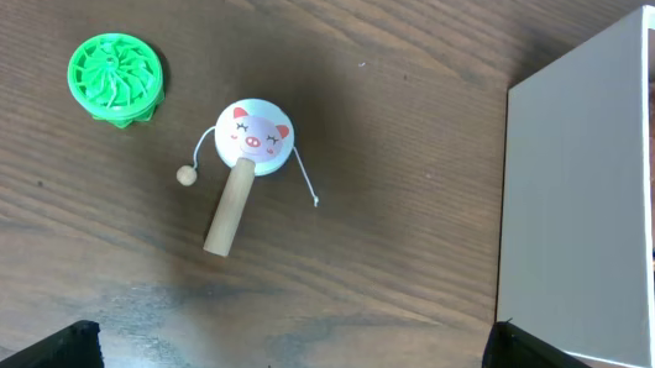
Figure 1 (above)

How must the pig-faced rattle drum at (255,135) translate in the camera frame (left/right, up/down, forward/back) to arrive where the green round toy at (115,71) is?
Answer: Left: 8cm; up: 3cm; back: 2cm
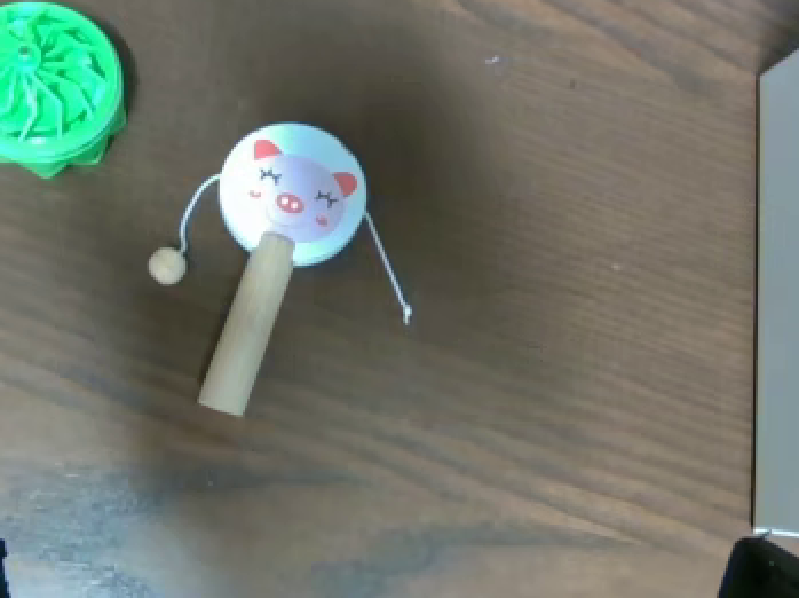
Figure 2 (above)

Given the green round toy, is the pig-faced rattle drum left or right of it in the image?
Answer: Right
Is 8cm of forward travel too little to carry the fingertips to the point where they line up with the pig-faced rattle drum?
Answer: Yep
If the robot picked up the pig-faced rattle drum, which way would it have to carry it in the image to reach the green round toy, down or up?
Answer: Up
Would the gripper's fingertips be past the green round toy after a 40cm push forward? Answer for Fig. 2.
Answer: Yep
